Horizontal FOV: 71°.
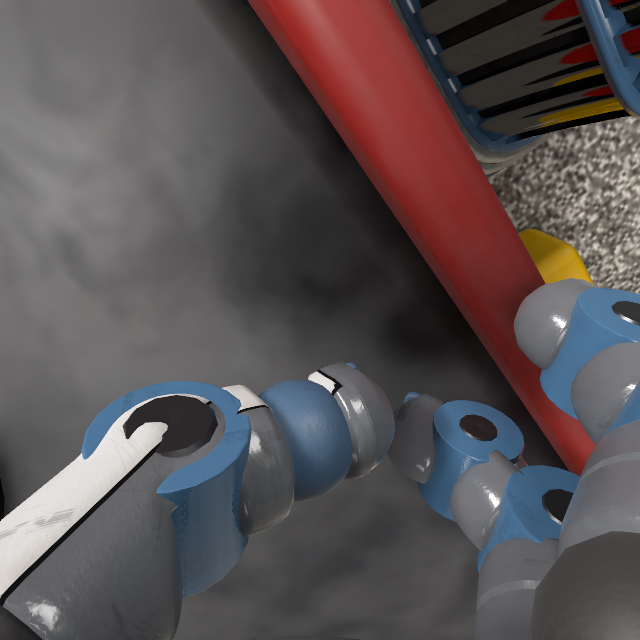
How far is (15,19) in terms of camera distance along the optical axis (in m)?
0.099

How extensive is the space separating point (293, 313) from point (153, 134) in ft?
0.201

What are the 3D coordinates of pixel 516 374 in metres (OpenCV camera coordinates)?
(0.055, 0.015, 0.125)

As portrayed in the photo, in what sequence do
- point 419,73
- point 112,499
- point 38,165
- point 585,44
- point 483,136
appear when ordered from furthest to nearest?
point 483,136 > point 585,44 > point 38,165 > point 419,73 > point 112,499

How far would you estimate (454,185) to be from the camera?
95 millimetres

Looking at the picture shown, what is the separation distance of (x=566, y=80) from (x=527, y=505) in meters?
0.549

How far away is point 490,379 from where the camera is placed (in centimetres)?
15.8

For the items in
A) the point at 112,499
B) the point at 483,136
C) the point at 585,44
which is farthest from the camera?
the point at 483,136

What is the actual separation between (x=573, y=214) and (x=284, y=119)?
1101mm

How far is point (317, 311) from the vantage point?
137 millimetres

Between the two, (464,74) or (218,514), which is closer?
(218,514)

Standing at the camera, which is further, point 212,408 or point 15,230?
point 15,230

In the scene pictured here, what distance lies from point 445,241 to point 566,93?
1.774 feet

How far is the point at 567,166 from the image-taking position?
0.973 metres

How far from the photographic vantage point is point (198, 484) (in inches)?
2.53

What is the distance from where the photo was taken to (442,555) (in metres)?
0.194

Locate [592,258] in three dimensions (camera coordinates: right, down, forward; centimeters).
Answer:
(66.0, -14.9, 107.6)

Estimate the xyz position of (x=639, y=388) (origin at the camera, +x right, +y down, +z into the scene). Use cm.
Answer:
(5.0, 1.1, 7.0)

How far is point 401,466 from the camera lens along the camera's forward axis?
4.38 inches

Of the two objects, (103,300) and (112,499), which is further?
(103,300)

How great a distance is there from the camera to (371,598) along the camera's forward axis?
0.658ft

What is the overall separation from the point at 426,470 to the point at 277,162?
0.087 meters
